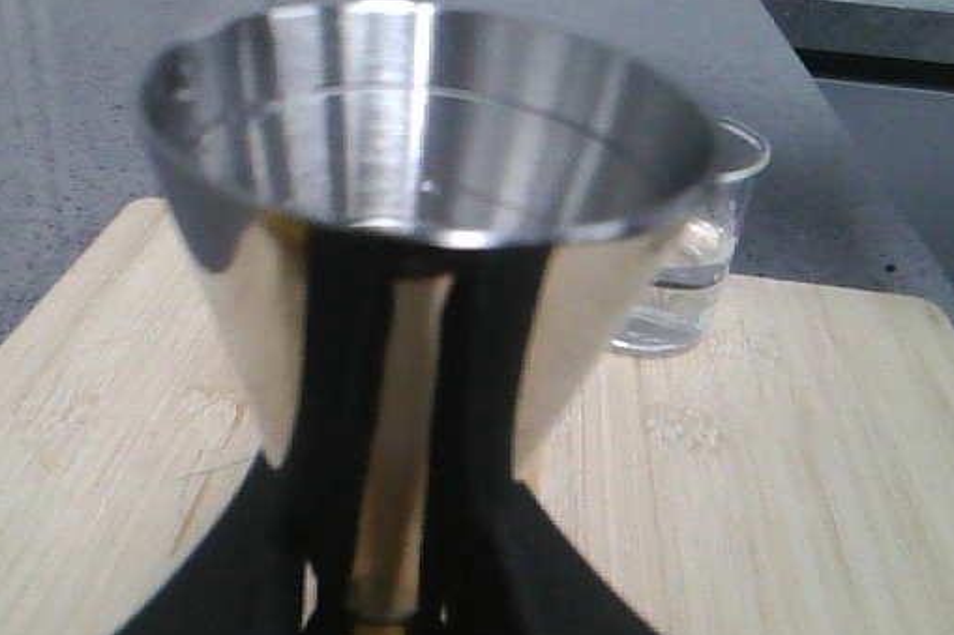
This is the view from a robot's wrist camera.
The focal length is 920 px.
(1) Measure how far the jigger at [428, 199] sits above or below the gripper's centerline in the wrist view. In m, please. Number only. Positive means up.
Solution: +0.043
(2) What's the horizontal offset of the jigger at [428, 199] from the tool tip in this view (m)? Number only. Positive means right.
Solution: +0.005
